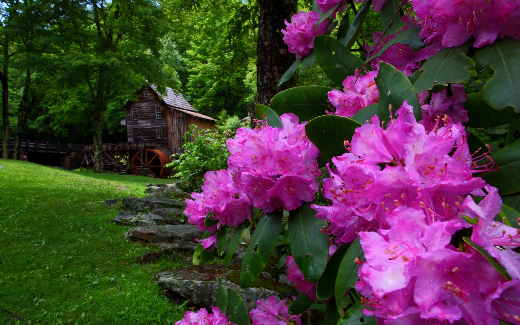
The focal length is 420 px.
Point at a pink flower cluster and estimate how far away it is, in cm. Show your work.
Position in the image: (258, 176)
Edges: (190, 222), (308, 141)
Size in pixels = sqrt((308 - 190)^2 + (222 - 141)^2) = 143 px
Actual size ≈ 24.5 cm
Depth = focal length * actual size / size in pixels = 420 * 24.5 / 143 = 72.0 cm
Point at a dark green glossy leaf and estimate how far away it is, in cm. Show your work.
Position in the image: (347, 273)
Edges: (337, 311), (357, 238)
Size in pixels = sqrt((357 - 337)^2 + (311 - 238)^2) = 76 px
Actual size ≈ 10.9 cm
Depth = focal length * actual size / size in pixels = 420 * 10.9 / 76 = 60.2 cm
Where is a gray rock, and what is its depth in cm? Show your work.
Position in the image: (207, 285)
Edges: (155, 277), (280, 297)
Size in pixels = sqrt((280 - 155)^2 + (297 - 277)^2) = 127 px
Actual size ≈ 56.5 cm
Depth = focal length * actual size / size in pixels = 420 * 56.5 / 127 = 186.9 cm
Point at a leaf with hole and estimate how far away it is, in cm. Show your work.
Position in the image: (308, 241)
Edges: (304, 202), (316, 281)
Size in pixels = sqrt((316 - 304)^2 + (281 - 202)^2) = 80 px
Actual size ≈ 13.2 cm
Depth = focal length * actual size / size in pixels = 420 * 13.2 / 80 = 69.3 cm
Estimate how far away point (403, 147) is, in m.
0.58
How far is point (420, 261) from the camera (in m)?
0.50
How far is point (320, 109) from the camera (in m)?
0.82
